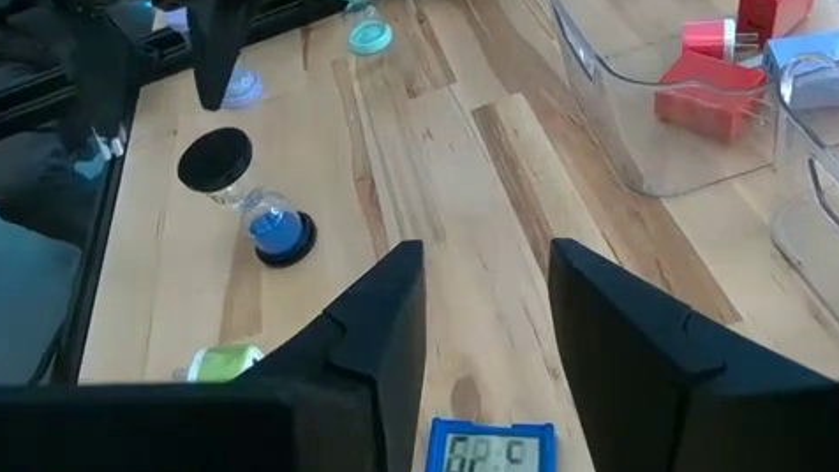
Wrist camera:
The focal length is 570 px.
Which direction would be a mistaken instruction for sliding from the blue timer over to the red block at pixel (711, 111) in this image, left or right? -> left
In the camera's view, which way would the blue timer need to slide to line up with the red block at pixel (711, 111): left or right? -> right
